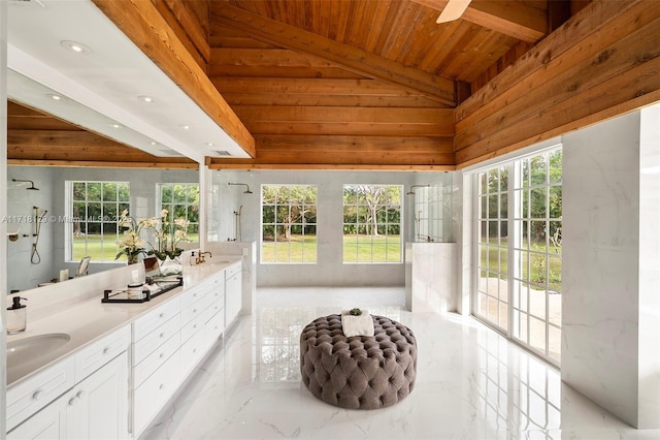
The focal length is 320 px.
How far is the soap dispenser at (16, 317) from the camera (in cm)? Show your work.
Endpoints: (16, 295), (16, 334)
True size ≈ 20.3 cm
Apparent size = 334 - 295 = 39 px
Depth = focal length * true size / apparent size = 320 * 20.3 / 39 = 166.6 cm
